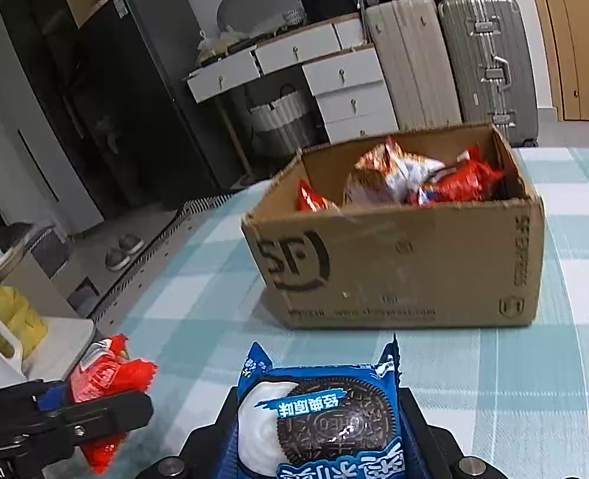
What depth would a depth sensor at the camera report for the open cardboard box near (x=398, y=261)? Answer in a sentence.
Its depth is about 22 centimetres.
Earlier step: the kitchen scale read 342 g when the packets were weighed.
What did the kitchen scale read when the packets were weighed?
The kitchen scale read 342 g.
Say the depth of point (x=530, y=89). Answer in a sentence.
The depth is 123 centimetres.
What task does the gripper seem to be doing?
Packing snacks into a box
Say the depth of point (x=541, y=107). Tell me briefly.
Roughly 165 centimetres from the viewpoint.
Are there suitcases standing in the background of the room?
Yes, two suitcases
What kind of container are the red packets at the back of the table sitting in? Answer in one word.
Box
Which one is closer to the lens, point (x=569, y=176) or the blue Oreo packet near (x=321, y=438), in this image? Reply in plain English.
The blue Oreo packet near (x=321, y=438), by the look of it.
